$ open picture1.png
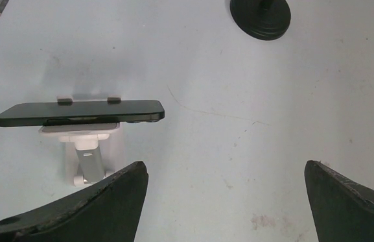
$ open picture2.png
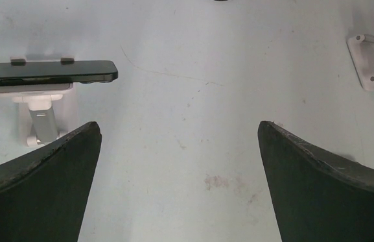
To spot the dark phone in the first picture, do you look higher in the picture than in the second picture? No.
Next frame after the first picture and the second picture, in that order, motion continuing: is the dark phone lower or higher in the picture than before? Higher.
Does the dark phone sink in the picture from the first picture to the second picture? No.
